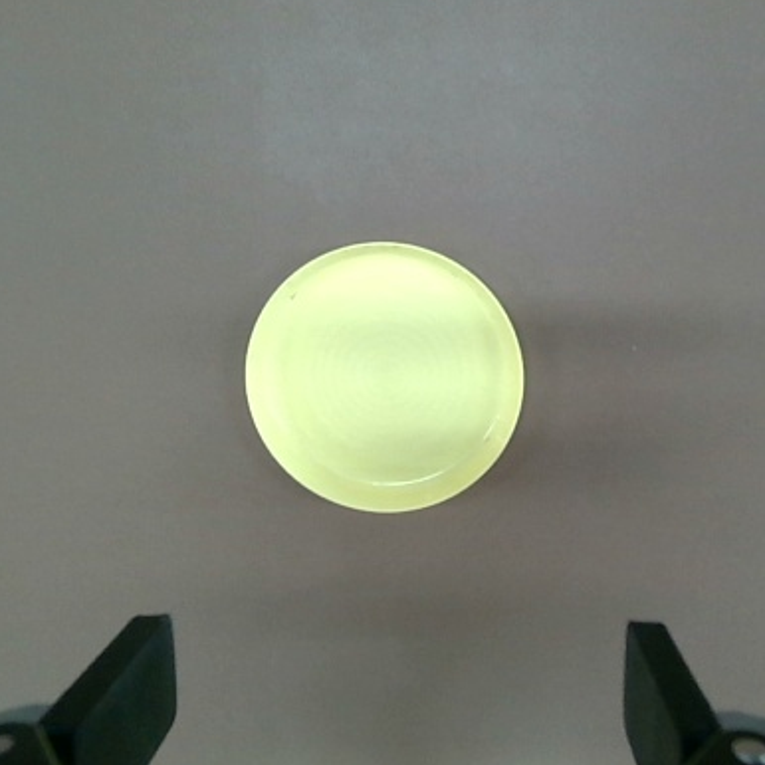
Prompt: from the fingertips, is the yellow plate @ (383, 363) under 34 inches away
Response: yes

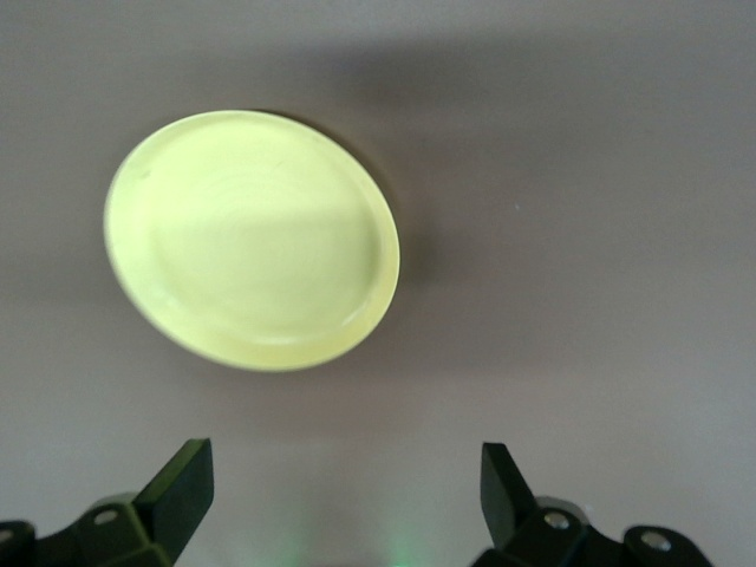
Prompt: from the fingertips, is the yellow plate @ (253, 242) under 10 inches away
Response: yes

